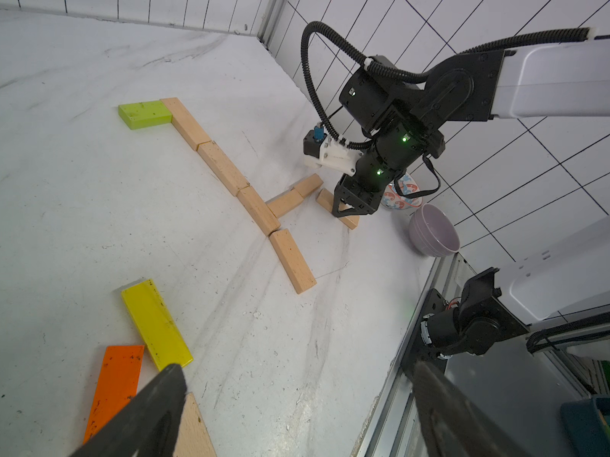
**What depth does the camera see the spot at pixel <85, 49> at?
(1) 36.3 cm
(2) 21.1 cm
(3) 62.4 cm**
1

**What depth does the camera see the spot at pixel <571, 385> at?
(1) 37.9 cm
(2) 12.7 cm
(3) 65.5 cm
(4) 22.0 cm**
3

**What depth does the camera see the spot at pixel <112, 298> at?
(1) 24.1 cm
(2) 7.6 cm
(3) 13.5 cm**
1

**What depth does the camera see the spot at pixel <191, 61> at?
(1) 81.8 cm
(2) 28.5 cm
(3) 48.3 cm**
3

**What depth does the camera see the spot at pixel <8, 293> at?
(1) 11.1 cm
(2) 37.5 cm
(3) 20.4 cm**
3

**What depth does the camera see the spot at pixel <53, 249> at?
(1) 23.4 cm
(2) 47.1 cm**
1

